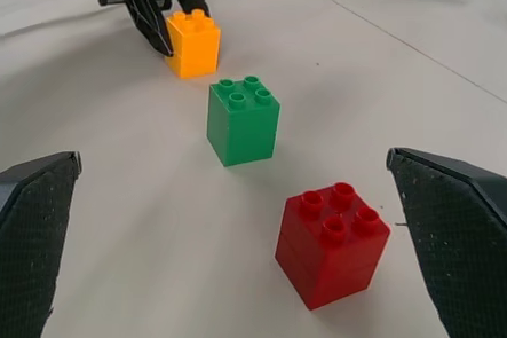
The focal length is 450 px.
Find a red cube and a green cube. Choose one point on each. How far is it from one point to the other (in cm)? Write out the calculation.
Red cube: at (332, 238), depth ≈ 16.8 cm
Green cube: at (243, 111), depth ≈ 24.3 cm
Gap across the image ≈ 5.8 cm
Depth gap = 24.3 - 16.8 = 7.5 cm
Total distance = √(gap across the image² + depth gap²) = √(5.8² + 7.5²) = 9.5 cm
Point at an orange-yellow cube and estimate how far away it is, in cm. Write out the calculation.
Pixel: (195, 32)
Edges: (192, 77), (194, 11)
Size in the image = √((194 - 192)² + (77 - 11)²) = 66 px
Physical size ≈ 4.9 cm
Depth = focal length × physical size / size in the image = 450 × 4.9 / 66 = 33.4 cm
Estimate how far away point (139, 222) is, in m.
0.22
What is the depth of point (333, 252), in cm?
16.7
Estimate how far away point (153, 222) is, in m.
0.22
